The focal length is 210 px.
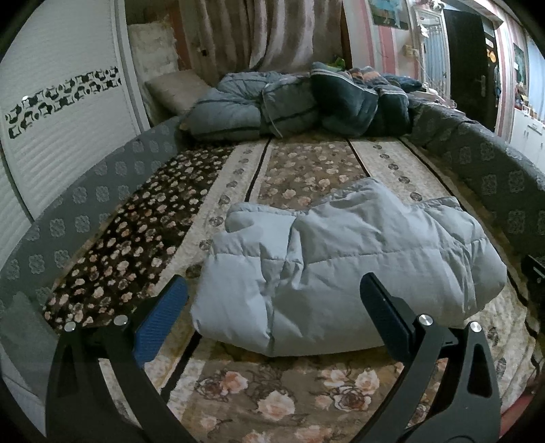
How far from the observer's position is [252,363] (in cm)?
24.5

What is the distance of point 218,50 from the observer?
1.516 m

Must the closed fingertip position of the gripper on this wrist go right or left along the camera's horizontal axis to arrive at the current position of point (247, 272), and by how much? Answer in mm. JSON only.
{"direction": "left", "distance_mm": 33}

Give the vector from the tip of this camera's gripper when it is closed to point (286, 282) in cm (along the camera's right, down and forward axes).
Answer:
(2.0, 5.2, 14.5)

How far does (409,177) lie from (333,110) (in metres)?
0.538

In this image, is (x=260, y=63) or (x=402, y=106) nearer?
(x=402, y=106)

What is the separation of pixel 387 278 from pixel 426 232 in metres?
0.110

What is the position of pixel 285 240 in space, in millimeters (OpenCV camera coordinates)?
(21, 34, 324)

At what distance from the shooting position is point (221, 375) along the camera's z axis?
0.221 metres

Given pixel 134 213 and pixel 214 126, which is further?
pixel 214 126

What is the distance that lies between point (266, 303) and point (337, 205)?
0.205 meters

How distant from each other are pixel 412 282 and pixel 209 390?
0.301m

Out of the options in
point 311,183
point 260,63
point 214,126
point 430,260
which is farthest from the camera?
point 260,63

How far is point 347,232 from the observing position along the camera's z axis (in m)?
0.287

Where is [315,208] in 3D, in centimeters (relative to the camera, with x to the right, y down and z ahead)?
(8.1, -1.8, 38.5)

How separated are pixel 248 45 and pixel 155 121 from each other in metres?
1.102

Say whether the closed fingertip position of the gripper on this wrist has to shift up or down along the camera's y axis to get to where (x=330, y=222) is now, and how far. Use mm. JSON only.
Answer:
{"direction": "up", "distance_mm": 28}

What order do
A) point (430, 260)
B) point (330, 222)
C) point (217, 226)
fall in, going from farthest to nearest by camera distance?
point (217, 226)
point (330, 222)
point (430, 260)

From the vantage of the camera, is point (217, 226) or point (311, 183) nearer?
point (217, 226)

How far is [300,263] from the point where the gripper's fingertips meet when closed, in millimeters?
164

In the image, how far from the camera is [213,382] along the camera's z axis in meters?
0.210

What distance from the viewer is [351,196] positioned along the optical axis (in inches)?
13.91

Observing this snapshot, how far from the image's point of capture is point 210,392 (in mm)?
195

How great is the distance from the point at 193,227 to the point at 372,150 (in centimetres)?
83.4

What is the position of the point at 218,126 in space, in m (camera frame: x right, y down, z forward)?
(-0.316, -0.545, 1.140)

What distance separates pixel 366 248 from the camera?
260 millimetres

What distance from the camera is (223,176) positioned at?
2.838ft
